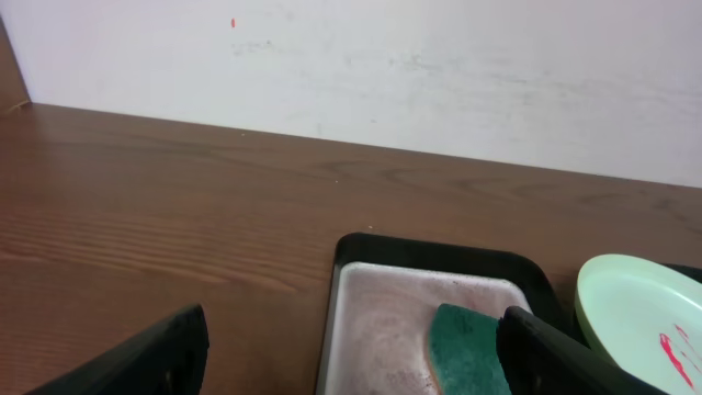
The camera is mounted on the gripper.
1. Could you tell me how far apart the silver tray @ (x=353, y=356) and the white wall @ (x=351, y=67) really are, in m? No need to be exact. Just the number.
0.43
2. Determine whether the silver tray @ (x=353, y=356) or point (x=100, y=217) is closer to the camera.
silver tray @ (x=353, y=356)
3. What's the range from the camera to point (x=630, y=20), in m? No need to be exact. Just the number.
0.51
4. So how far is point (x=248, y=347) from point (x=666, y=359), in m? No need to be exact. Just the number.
0.33
